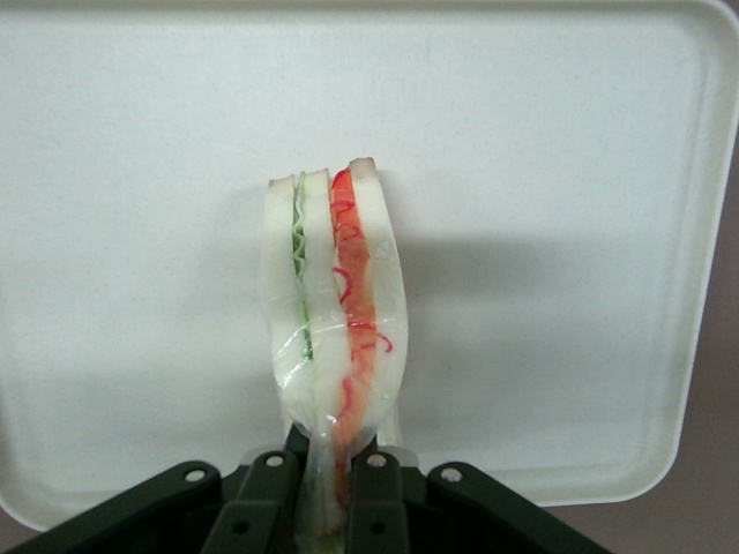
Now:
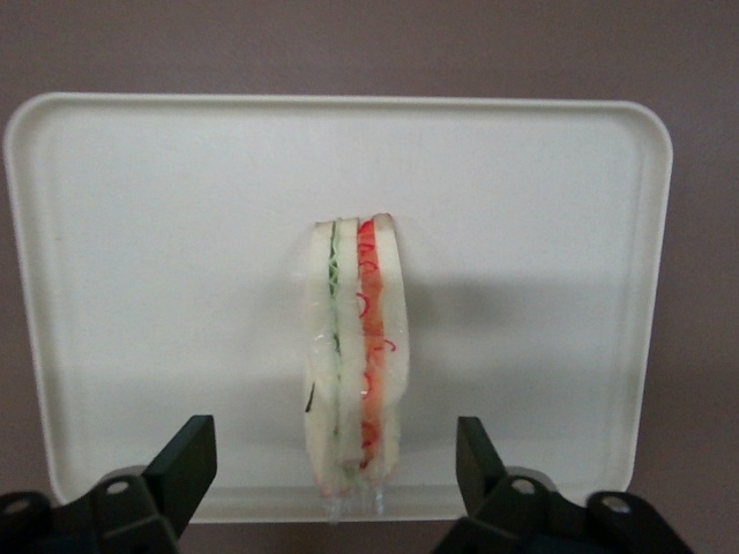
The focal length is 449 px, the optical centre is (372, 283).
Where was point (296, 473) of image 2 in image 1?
hidden
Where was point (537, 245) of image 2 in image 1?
[572, 186]
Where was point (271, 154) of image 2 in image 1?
[238, 74]
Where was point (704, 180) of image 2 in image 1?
out of view
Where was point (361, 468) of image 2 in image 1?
moved
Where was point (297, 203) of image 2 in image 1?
[273, 139]
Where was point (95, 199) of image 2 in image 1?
[11, 138]
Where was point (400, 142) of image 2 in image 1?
[401, 56]
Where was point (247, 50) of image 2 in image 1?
out of view
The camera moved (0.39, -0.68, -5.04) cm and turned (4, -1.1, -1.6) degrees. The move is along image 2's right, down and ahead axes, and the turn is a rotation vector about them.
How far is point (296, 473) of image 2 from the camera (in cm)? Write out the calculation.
Same point in image 1: hidden, so can't triangulate
Depth by eye ≈ 29.7 cm
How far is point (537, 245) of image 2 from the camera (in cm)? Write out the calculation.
Same point in image 1: (572, 186)
Lens distortion: small
With the camera's turn undone = (572, 186) rotated by (-4, 1.1, 1.6) degrees = (582, 223)
Disparity in x = 582 − 537 = 45 px
Pixels from centre = 582 − 372 = 210 px
Depth = (focal length × move right − pixels from centre × move ahead) / disparity = (449 × 0.39 − 210 × (-5.04)) / 45 = (175.11 − (-1058.4)) / 45 = 1233.51 / 45 = 27.4 cm
